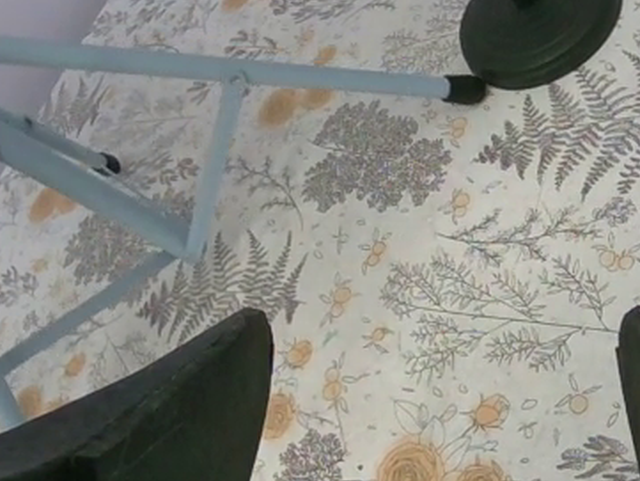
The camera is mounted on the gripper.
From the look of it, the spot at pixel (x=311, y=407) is 46 cm from the camera.
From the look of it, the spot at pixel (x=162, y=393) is 10 cm from the camera.
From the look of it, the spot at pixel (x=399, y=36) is 57 cm from the camera.
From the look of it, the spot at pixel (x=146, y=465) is 9 cm from the camera.
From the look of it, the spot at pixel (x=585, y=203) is 40 cm from the camera.
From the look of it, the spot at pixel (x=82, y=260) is 69 cm from the camera.
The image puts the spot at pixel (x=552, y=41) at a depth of 45 cm.
